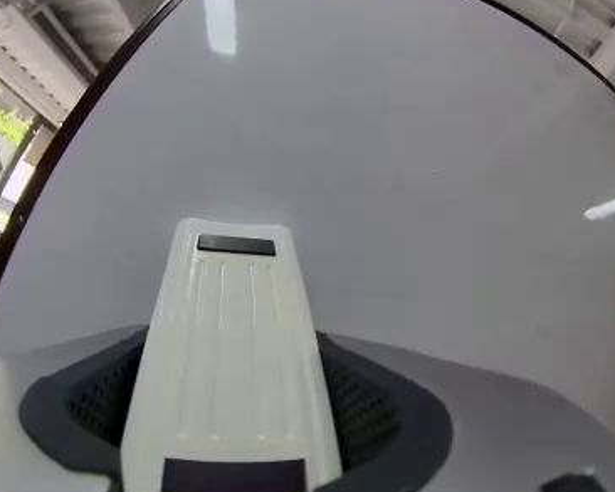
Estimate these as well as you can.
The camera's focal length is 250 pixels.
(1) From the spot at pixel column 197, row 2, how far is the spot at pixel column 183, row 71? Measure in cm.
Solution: 10.6 cm
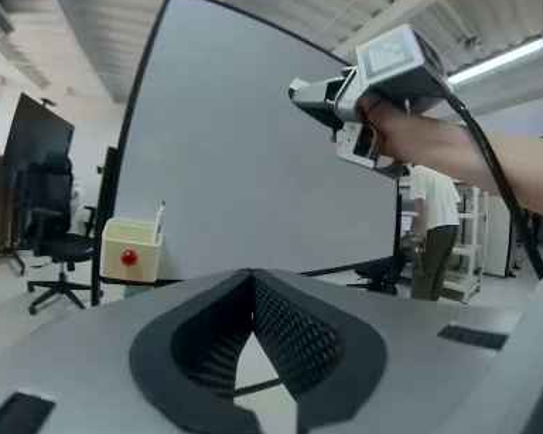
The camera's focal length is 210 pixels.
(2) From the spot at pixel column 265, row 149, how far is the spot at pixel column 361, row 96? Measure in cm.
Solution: 39.1 cm
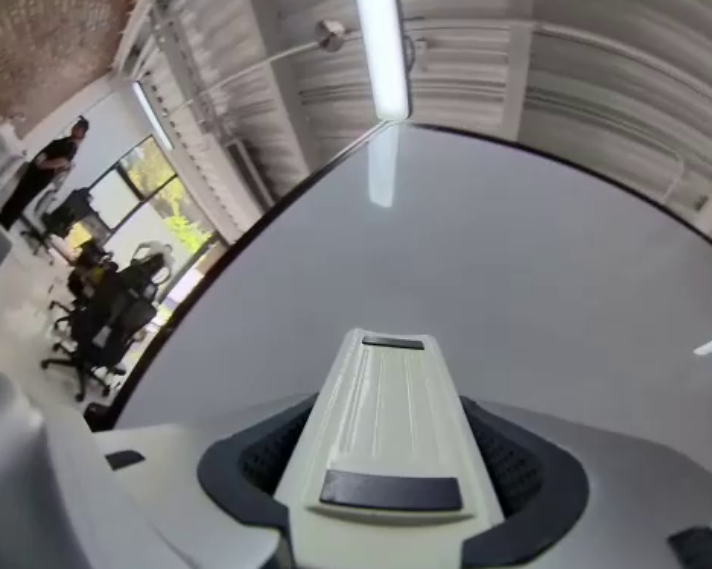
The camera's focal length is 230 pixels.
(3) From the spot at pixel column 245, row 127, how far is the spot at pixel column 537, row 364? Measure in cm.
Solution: 317.2 cm
